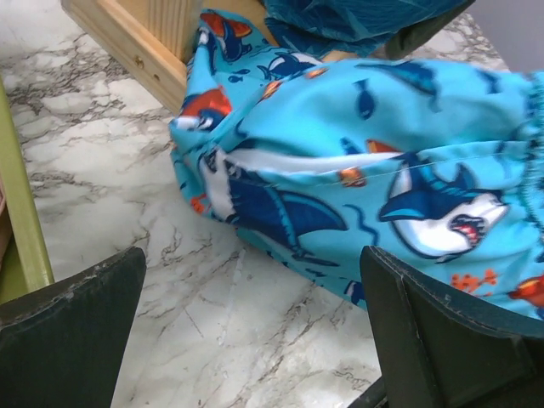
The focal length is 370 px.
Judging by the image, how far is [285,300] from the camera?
1.141 ft

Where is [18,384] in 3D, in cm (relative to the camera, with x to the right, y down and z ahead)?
(-5.1, 3.6, 7.2)

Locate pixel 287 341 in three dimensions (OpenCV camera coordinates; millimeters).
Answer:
(14, 125, 333)

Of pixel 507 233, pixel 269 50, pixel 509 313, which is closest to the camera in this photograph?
pixel 509 313

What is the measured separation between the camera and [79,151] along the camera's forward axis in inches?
12.80

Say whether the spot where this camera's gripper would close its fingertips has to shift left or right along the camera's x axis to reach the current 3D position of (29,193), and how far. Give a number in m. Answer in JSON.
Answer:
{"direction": "left", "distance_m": 0.088}

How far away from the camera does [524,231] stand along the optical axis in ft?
0.602

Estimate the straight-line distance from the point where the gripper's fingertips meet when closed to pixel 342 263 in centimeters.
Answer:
5.3

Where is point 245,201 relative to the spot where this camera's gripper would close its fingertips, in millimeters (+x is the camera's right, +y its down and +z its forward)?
(-5, -22, 20)

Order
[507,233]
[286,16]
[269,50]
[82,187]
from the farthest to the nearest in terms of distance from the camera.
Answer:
[286,16], [269,50], [82,187], [507,233]

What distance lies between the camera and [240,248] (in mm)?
349

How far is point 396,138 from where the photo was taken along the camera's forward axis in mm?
154

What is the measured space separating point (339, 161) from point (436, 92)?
0.046 m

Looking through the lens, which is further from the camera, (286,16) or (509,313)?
(286,16)

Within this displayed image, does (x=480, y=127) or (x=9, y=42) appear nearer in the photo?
(x=480, y=127)

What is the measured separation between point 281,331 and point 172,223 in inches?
5.51

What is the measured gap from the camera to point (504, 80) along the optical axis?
5.91 inches

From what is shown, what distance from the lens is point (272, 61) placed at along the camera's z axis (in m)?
0.378

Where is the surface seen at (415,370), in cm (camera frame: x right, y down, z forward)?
(3.8, 4.4, 9.6)

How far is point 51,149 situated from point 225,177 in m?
0.230

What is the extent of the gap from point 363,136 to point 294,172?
0.107 ft

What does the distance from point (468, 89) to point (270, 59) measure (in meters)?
0.270

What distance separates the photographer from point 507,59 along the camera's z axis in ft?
2.319

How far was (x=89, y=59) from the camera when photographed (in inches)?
14.26

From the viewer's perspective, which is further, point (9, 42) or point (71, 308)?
point (9, 42)

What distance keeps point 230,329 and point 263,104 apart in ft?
0.742

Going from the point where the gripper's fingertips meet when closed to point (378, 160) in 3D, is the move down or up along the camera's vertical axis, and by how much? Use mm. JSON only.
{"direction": "up", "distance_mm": 39}
